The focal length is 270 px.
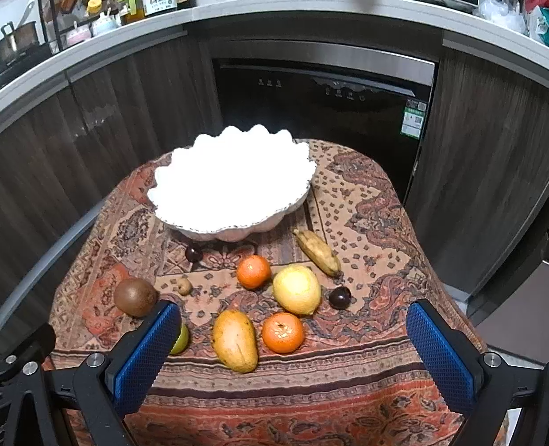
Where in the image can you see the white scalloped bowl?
[230,186]

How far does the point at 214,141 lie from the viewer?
1.769 feet

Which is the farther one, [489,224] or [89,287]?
[489,224]

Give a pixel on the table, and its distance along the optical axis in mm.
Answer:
(333,416), 232 mm

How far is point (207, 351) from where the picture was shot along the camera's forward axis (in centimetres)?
30.0

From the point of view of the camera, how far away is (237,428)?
232 millimetres

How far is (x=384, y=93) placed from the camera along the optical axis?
0.489 metres

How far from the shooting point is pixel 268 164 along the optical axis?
528 mm

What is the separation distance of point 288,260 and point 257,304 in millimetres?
82

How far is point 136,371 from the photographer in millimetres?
72

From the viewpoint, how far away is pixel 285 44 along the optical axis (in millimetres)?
535

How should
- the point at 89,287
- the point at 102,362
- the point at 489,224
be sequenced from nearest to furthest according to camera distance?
the point at 102,362
the point at 89,287
the point at 489,224

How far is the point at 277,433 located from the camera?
0.225 metres

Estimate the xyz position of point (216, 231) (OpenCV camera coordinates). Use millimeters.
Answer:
(-77, 11, 355)

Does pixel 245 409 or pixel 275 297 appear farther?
pixel 275 297

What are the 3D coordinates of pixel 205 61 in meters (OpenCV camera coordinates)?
(-0.214, -0.477, 0.692)

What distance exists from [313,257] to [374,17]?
46.2 centimetres

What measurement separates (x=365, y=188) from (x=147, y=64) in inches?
24.14

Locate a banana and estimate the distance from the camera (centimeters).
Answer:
[316, 251], 36.7 centimeters

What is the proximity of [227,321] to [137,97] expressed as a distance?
0.602m
